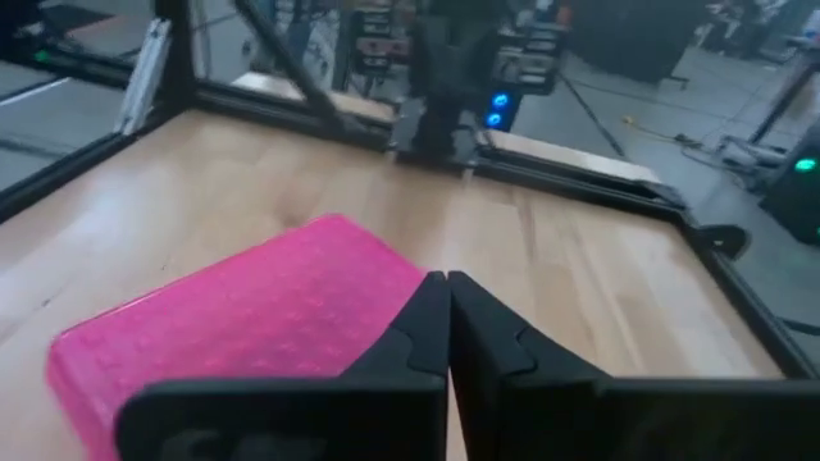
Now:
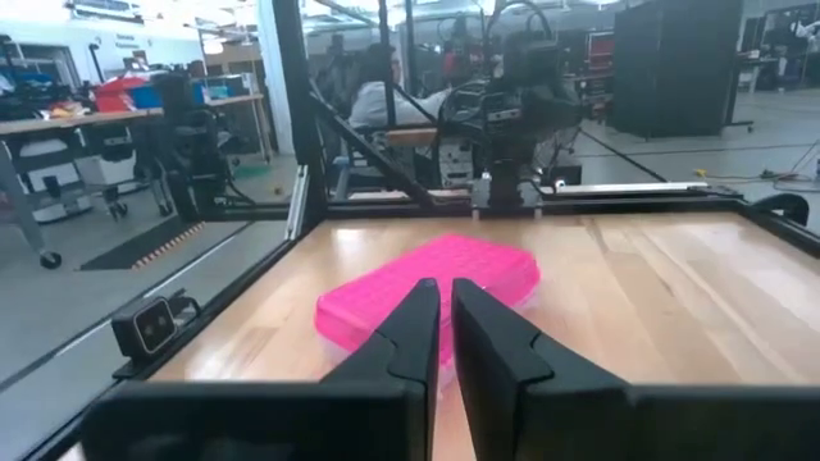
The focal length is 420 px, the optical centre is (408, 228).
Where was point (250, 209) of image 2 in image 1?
[74, 60]
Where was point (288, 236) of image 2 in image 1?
[121, 127]
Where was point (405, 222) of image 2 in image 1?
[295, 142]
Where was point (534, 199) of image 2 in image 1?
[469, 153]
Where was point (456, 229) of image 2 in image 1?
[360, 170]
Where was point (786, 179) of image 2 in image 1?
[693, 147]
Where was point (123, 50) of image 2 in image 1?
out of view
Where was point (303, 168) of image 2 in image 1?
[160, 24]
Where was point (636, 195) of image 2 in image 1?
[581, 174]
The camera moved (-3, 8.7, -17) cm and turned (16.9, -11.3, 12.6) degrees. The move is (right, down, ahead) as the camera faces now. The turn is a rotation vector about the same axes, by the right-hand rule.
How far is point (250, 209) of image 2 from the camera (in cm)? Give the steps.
In image 1: (74, 60)
Lens distortion: small
Corrected for the turn = (74, 60) rotated by (-16.9, 11.3, -12.6) degrees = (192, 258)
Parallax in x = 192 - 250 = -58 px
Pixels from centre = 192 - 408 = -216 px
Depth = (focal length · move right - pixels from centre · move ahead) / parallax = (420 · (-3) - (-216) · (-17)) / (-58) = (-1260 - 3672) / (-58) = -4932 / (-58) = 85.0 cm
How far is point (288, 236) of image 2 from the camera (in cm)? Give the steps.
In image 1: (121, 127)
Lens distortion: small
Corrected for the turn = (121, 127) rotated by (-16.9, 11.3, -12.6) degrees = (230, 305)
Parallax in y = 305 - 236 = 69 px
Pixels from centre = 305 - 228 = 77 px
Depth = (focal length · move down - pixels from centre · move ahead) / parallax = (420 · 8.7 - 77 · (-17)) / 69 = (3654 - (-1309)) / 69 = 4963 / 69 = 71.9 cm
